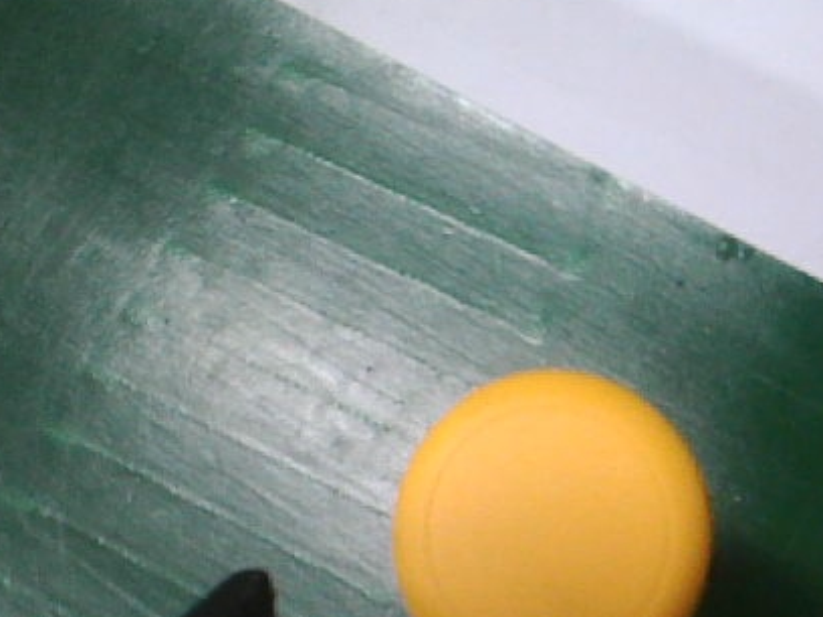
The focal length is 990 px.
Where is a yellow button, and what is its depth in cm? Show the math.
Position in the image: (555, 509)
Edge pixels: (396, 537), (711, 537)
Size in the image = 711 - 396 = 315 px
Real size ≈ 3.8 cm
Depth = focal length · real size / size in the image = 990 · 3.8 / 315 = 11.9 cm
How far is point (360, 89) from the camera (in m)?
0.21
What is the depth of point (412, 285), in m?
0.20
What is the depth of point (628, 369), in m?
0.20
